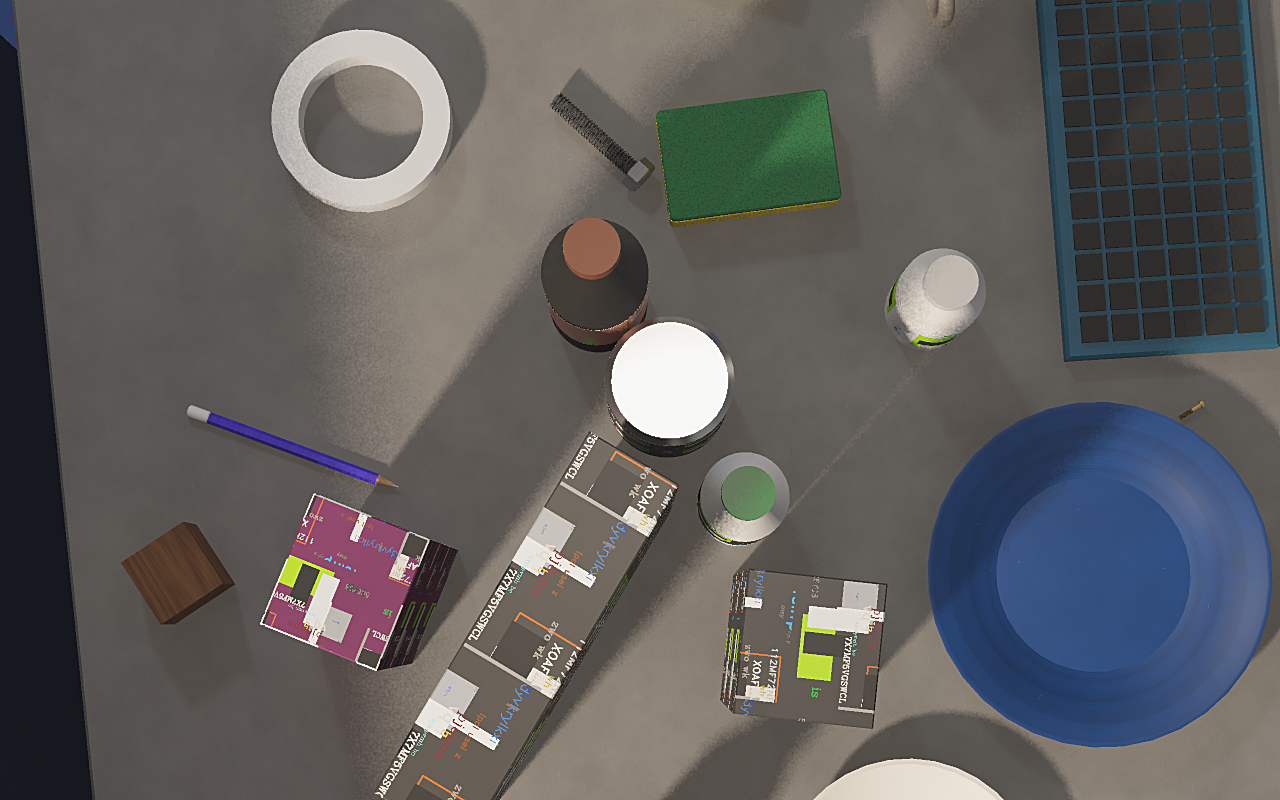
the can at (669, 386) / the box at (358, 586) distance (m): 0.22
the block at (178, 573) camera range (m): 1.42
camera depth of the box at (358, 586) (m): 1.26
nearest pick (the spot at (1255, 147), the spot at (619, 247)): spot at (619, 247)
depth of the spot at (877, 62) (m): 1.50
